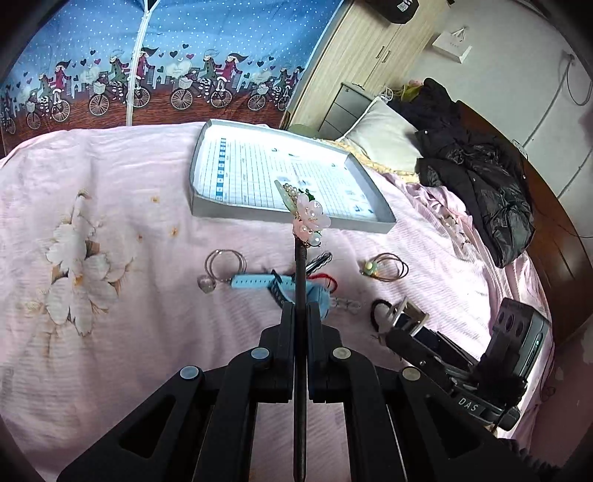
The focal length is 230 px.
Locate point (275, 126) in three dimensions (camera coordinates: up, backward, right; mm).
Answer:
(676, -1115, -124)

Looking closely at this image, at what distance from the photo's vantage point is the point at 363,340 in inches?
10.18

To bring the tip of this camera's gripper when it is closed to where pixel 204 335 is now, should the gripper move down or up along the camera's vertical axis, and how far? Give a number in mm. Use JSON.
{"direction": "down", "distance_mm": 48}

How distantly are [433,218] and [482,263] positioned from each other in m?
0.19

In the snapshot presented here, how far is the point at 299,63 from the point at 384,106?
0.46 metres

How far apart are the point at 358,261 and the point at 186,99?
913 mm

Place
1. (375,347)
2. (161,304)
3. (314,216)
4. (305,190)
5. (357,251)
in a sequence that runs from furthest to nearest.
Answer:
1. (305,190)
2. (357,251)
3. (375,347)
4. (161,304)
5. (314,216)

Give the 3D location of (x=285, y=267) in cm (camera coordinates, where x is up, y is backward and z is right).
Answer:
(-2.3, -28.8, -1.6)

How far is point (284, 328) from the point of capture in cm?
9.4

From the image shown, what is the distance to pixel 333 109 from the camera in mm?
1134

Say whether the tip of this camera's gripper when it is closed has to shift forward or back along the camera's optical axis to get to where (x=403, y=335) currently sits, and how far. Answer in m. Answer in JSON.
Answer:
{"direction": "forward", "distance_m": 0.033}

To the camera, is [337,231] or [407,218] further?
[407,218]

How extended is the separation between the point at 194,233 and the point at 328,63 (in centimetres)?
118.1

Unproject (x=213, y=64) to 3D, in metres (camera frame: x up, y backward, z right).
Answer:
(0.726, -0.622, -0.332)

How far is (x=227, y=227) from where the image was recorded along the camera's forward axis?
28.9 cm

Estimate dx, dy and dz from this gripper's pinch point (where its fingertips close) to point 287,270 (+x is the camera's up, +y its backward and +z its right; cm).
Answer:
(0.9, -15.7, -1.3)

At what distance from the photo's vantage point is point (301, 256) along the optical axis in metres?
0.14

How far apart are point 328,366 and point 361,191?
0.46 meters

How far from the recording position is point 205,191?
0.31m

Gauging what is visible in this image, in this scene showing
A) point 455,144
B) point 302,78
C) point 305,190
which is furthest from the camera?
point 302,78

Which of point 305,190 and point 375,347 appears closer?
point 375,347

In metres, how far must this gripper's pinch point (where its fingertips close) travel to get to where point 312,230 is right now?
0.05

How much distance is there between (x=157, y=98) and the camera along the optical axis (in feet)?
2.06

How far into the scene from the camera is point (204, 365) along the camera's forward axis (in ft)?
0.57

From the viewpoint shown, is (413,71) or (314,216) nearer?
(314,216)

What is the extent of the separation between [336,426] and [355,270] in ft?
0.73

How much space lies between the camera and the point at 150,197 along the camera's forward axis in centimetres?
25.7
